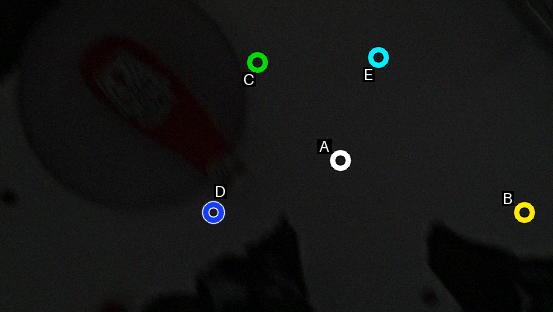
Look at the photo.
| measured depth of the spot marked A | 551 mm |
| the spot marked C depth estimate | 550 mm |
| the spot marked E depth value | 554 mm |
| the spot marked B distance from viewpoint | 555 mm |
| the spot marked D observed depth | 543 mm |
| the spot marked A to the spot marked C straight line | 141 mm |
